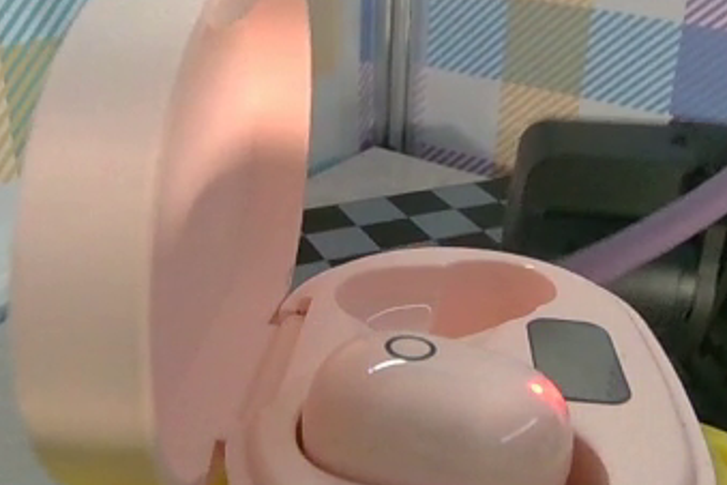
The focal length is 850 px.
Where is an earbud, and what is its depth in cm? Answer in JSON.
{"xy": [440, 419], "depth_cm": 6.1}
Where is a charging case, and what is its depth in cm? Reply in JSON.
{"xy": [106, 297], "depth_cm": 5.2}
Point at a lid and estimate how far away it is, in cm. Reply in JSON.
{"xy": [159, 183], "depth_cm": 5.3}
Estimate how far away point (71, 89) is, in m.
0.052
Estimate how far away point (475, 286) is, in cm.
9.7
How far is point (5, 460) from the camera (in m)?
0.418
